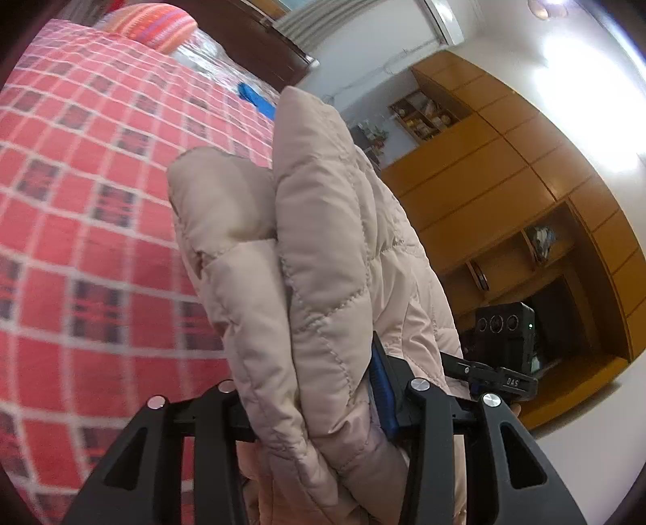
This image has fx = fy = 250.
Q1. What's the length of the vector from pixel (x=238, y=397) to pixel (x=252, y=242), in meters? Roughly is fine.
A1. 0.05

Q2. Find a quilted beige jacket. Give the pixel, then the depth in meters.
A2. (x=323, y=258), 0.08 m

